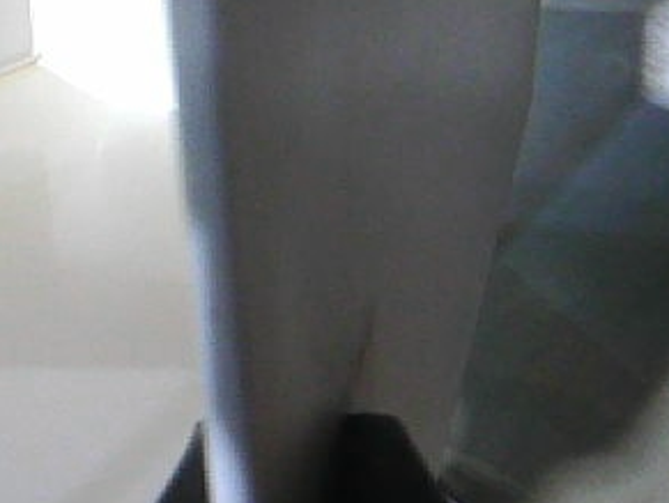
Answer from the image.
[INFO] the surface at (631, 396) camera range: 751 mm
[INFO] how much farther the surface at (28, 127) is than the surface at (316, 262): 440 mm
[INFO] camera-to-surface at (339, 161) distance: 129 mm
